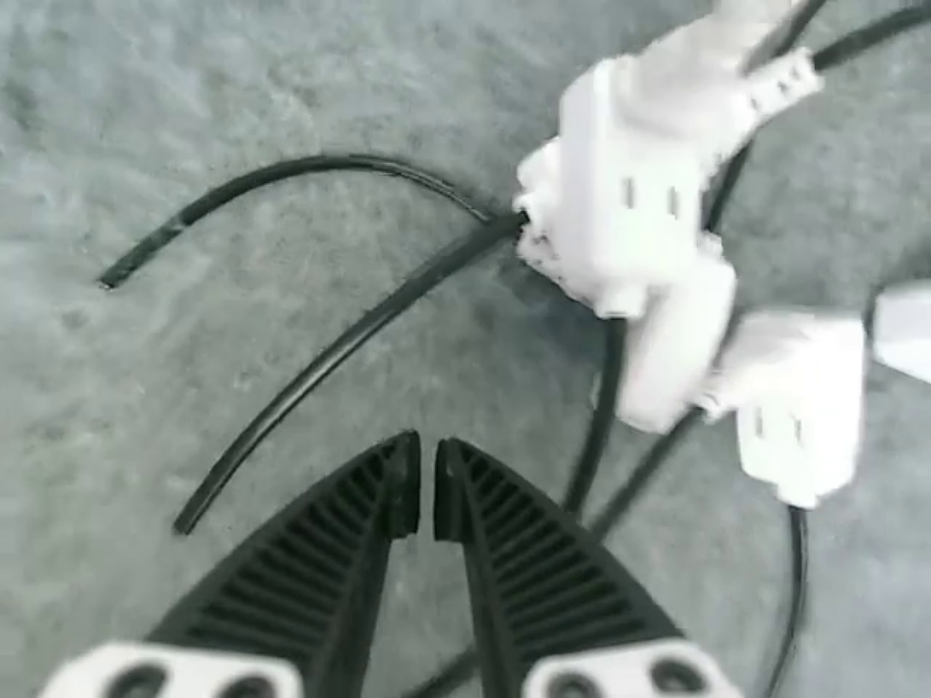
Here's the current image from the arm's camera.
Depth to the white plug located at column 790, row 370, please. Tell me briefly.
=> It's 6.9 in away.
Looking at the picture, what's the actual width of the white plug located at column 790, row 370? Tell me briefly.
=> Roughly 1.8 in.
